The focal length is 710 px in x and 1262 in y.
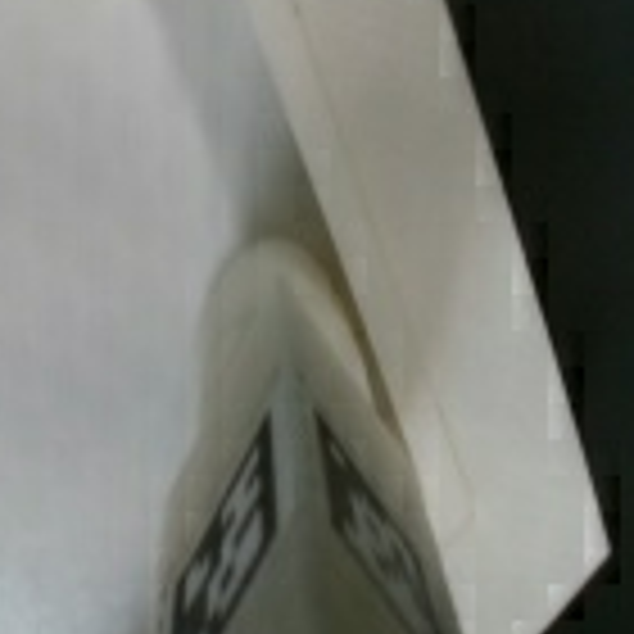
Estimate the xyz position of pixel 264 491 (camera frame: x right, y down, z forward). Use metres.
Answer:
(-0.006, 0.012, 0.085)

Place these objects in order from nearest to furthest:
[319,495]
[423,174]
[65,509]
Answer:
[319,495], [423,174], [65,509]

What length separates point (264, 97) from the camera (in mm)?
143

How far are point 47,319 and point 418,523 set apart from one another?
81 millimetres

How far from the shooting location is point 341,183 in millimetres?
122

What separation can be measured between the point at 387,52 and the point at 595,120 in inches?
2.37

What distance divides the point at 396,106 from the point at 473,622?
0.058m

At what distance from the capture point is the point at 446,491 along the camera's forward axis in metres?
0.134

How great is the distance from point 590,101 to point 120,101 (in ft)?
0.320

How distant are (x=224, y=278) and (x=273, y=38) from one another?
37mm

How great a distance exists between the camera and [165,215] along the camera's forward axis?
144mm

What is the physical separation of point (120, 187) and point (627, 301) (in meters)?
0.111

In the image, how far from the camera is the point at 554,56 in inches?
6.04

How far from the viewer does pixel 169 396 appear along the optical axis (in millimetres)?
151

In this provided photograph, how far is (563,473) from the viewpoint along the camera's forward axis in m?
0.137

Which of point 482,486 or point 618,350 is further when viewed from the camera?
point 618,350

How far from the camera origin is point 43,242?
5.58 inches

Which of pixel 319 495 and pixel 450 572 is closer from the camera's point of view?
pixel 319 495

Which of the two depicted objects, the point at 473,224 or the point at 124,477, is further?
the point at 124,477

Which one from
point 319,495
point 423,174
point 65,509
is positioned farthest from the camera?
point 65,509

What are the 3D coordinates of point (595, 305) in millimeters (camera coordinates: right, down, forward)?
(61, -1, 164)

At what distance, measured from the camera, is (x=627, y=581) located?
6.96 inches

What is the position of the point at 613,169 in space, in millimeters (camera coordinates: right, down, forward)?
(63, -18, 159)
